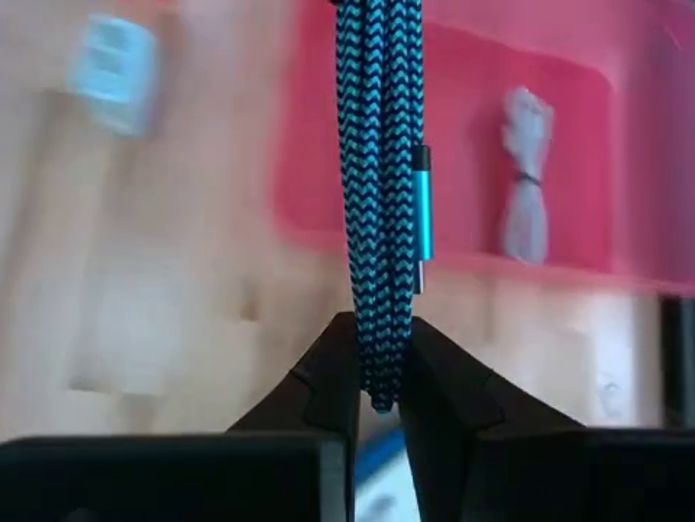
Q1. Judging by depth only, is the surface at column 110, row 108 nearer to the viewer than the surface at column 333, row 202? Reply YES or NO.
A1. YES

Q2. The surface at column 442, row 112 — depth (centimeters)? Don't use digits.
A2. thirty-one centimetres

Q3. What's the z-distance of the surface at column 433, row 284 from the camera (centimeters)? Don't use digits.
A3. twenty-nine centimetres

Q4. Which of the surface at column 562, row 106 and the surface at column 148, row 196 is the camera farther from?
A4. the surface at column 562, row 106

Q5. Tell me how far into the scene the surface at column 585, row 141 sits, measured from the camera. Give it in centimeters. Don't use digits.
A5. thirty-four centimetres

